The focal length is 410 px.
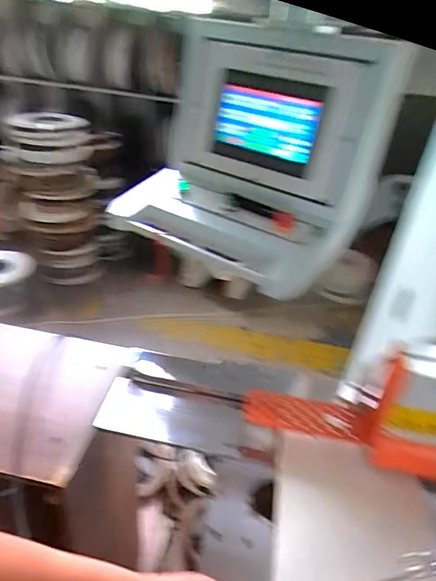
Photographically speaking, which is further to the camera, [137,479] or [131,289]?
[131,289]

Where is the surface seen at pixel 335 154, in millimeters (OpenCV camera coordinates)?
(258, -297, 893)

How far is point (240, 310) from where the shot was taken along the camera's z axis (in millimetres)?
2668

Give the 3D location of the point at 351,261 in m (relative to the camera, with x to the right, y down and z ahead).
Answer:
(0.918, -0.197, 2.802)

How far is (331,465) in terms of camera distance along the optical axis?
29.01 inches

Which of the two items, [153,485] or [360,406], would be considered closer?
[360,406]

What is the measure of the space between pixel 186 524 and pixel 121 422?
0.946 metres

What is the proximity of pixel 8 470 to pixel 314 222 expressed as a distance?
0.760m

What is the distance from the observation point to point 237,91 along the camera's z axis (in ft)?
3.060

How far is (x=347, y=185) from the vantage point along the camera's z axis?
2.951 ft

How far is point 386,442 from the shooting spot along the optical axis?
69.8cm

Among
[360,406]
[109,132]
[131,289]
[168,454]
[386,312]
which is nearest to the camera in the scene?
[360,406]

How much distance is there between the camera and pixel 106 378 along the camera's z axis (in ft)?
2.869

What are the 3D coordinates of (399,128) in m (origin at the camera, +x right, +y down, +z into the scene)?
(1.074, -0.962, 2.414)

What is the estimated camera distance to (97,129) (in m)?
2.451

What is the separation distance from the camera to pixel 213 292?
2.721 m

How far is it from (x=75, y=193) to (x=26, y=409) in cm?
174.8

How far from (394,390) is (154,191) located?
717 mm

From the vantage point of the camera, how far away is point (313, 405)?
2.509ft

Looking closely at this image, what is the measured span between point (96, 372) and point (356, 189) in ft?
2.319

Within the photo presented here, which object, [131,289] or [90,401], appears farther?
[131,289]

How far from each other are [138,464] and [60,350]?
2.718 feet

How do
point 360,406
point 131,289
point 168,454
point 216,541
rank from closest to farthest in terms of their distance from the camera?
1. point 360,406
2. point 216,541
3. point 168,454
4. point 131,289
